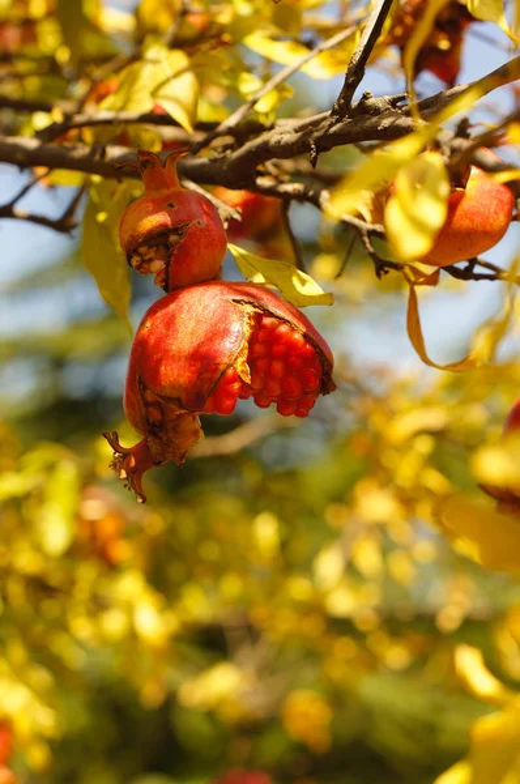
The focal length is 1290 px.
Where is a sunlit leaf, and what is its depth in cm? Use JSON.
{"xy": [107, 243], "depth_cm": 59.9}
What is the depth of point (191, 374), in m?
0.474
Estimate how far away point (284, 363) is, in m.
0.495
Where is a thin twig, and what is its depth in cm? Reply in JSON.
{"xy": [271, 86], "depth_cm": 58.2}
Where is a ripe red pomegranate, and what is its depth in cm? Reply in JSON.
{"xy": [213, 367], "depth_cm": 47.4}
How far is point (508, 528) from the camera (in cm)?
39.6
